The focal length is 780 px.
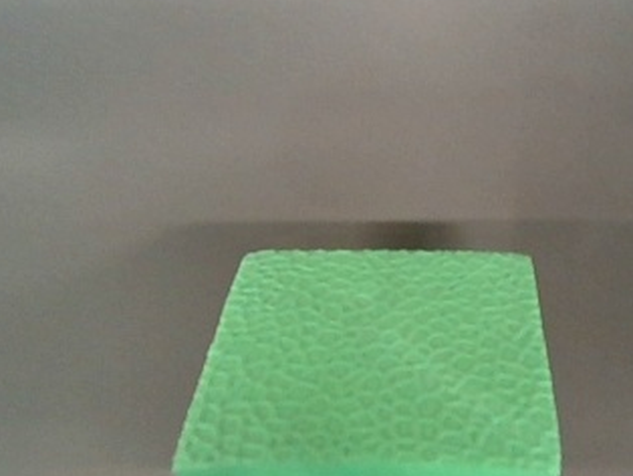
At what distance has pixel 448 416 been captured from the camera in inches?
4.99

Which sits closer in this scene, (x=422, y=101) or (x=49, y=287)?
(x=422, y=101)

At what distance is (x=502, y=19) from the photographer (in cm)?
17.3

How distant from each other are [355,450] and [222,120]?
0.099 meters

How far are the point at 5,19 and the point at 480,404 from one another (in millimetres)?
139

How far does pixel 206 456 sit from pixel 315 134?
9.2cm

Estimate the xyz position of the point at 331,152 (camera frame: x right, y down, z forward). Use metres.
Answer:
(0.004, -0.021, 0.194)

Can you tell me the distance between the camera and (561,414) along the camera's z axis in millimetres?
223

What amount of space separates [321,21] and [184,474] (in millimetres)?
105

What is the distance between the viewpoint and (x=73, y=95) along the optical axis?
0.195 meters

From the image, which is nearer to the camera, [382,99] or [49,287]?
[382,99]

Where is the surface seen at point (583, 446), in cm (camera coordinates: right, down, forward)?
(8.0, 6.3, 22.8)

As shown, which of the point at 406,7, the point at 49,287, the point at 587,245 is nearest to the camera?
the point at 406,7

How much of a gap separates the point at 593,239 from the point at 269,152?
0.282ft

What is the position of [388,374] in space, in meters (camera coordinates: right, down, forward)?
(0.013, 0.023, 0.135)

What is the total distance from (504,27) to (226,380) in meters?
0.100

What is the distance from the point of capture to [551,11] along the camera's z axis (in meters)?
0.171

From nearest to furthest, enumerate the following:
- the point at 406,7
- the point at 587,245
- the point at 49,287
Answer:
the point at 406,7 < the point at 587,245 < the point at 49,287

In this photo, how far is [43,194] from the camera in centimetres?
20.9

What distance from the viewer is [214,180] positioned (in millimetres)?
202

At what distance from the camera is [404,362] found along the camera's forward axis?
0.449ft

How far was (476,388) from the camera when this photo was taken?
131 mm
